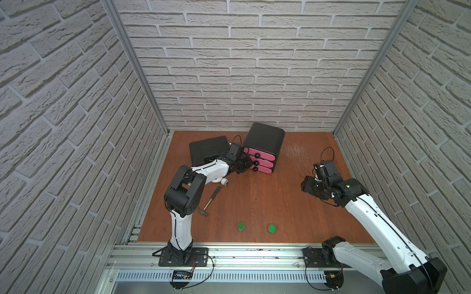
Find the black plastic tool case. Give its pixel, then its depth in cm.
(204, 148), 107.0 cm
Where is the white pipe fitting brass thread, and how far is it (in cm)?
(224, 181), 94.8 cm
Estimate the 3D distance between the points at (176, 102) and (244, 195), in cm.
69.3
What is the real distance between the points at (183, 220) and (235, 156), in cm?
33.6
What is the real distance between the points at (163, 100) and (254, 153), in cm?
64.8
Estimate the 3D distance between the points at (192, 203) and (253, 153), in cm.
47.8
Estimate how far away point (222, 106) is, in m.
1.112
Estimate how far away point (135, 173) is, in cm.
92.4
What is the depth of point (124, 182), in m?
0.837
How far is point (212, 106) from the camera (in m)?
1.121
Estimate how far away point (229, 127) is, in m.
1.246
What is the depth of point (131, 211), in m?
0.903
